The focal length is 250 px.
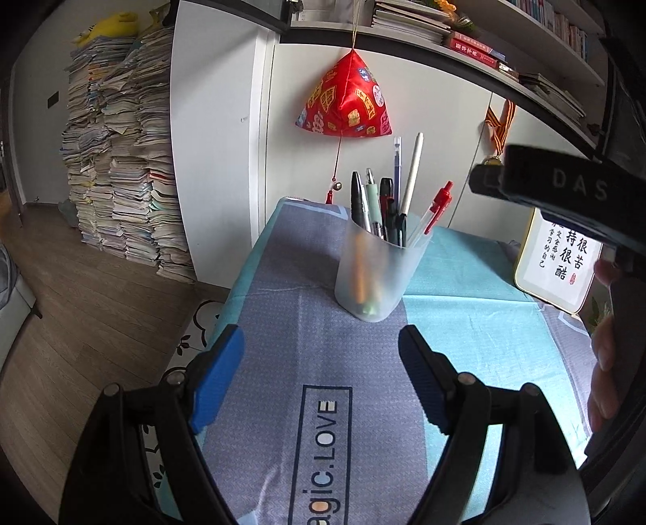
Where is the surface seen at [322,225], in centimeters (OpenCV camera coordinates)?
(-0.3, -5.7, 36.2)

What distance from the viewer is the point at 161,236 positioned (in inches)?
31.64

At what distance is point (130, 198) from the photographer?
2.382 feet

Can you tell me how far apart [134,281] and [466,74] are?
1371mm

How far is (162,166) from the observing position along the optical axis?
0.647 m

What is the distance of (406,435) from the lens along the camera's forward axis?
0.506ft

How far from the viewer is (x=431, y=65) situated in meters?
0.391

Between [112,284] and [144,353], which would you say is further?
[112,284]

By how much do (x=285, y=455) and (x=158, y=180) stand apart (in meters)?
0.889

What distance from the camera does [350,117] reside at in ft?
1.217

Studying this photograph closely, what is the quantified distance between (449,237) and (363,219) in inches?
10.23

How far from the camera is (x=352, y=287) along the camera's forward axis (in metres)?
0.227

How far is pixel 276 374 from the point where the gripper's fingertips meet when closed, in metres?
0.087

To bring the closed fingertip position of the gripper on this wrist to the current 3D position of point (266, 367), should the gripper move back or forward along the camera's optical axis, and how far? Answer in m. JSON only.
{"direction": "forward", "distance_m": 0.057}

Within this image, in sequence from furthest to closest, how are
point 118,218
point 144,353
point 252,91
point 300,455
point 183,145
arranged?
point 118,218
point 144,353
point 183,145
point 252,91
point 300,455

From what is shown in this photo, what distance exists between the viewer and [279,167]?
0.598 meters

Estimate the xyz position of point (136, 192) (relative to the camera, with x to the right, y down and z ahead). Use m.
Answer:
(-0.711, -0.271, 0.708)

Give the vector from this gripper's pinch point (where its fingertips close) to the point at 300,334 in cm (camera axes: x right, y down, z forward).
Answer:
(-2.2, 2.9, 8.8)

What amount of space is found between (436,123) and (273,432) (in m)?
0.634

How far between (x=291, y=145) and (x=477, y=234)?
23.00 inches

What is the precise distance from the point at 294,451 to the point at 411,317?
178mm

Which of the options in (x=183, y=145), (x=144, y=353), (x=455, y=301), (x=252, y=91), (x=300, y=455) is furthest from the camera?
(x=144, y=353)

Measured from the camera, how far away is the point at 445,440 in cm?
14.8

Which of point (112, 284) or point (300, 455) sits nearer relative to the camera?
point (300, 455)

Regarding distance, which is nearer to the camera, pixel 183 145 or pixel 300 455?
pixel 300 455

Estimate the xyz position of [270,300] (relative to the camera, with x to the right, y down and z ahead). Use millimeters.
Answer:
(-54, 36, 242)

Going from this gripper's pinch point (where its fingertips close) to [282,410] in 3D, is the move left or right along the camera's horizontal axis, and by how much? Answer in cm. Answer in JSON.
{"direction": "left", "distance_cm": 3.2}
